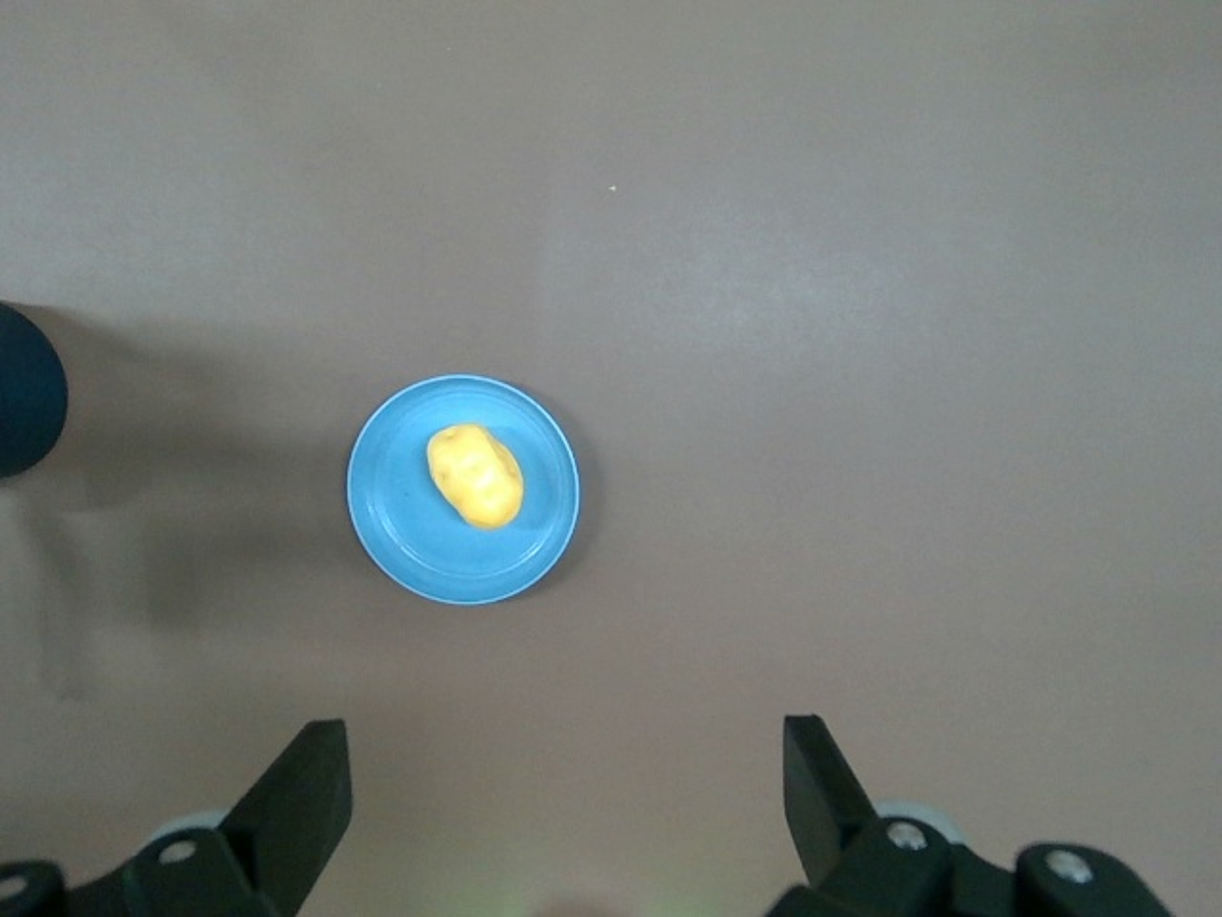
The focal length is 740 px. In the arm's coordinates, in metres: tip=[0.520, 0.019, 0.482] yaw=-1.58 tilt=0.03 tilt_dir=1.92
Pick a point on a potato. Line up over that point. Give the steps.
Potato: pixel (478, 476)
Spot straight below the gripper: (615, 459)
Offset right in the image ~ -0.109 m
Offset up in the image ~ -0.006 m
Image right, in the arm's axes = (cos(yaw), sin(yaw)) = (cos(-1.58), sin(-1.58)) = (-0.009, -1.000)
Image up, in the arm's axes = (-sin(yaw), cos(yaw)) = (1.000, -0.009)
Move = offset right * image right + offset up * image up = -0.109 * (-0.009, -1.000) + (-0.006) * (1.000, -0.009) = (-0.005, 0.109) m
Target = tip + move = (0.520, 0.019) + (-0.005, 0.109) = (0.515, 0.128) m
Length of the move = sqrt((-0.005)**2 + 0.109**2) = 0.109 m
Lined up to begin with (within 0.02 m)? 0.109 >= 0.02, so no
